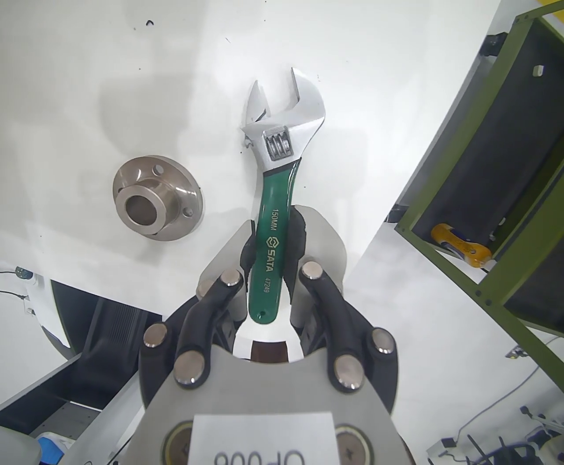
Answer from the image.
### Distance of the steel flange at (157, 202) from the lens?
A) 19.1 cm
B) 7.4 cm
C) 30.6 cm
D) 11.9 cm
D

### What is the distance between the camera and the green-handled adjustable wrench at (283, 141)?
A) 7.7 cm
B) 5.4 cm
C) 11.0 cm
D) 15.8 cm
C

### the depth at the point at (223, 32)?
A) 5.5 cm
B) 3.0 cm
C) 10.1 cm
C

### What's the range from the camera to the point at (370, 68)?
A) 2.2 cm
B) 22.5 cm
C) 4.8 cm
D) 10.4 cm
D

